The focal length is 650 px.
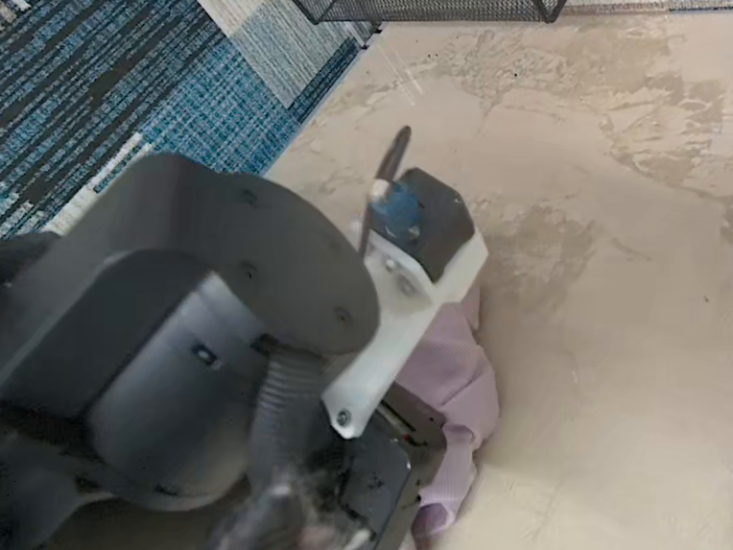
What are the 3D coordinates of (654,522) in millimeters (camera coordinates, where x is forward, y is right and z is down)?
(332, 149, 119)

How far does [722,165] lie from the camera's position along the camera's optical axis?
40.8cm

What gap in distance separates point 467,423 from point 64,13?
1.810ft

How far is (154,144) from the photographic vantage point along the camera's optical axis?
30.33 inches

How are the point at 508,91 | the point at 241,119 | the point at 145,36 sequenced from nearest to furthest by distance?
the point at 508,91 → the point at 145,36 → the point at 241,119

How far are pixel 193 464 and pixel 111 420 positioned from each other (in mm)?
20

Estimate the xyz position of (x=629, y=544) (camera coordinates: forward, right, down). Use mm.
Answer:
(335, 136, 128)

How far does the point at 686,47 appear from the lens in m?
0.486

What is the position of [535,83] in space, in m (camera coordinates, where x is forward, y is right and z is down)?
(0.578, 0.159, -0.169)

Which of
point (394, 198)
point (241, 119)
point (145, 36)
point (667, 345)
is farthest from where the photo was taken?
point (241, 119)

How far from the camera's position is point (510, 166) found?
537 millimetres

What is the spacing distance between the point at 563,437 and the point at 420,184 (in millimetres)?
198

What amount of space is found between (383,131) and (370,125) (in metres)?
0.027

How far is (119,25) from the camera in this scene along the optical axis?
0.715 meters

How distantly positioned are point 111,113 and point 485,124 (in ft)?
1.294

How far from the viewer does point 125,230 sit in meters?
0.155

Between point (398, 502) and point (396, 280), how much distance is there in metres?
0.074

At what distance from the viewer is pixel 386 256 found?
0.856 feet

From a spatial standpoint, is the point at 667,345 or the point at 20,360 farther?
the point at 667,345

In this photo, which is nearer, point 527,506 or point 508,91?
point 527,506

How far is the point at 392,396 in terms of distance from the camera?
0.927 feet

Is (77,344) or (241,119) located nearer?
(77,344)

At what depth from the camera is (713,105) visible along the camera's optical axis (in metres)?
0.440
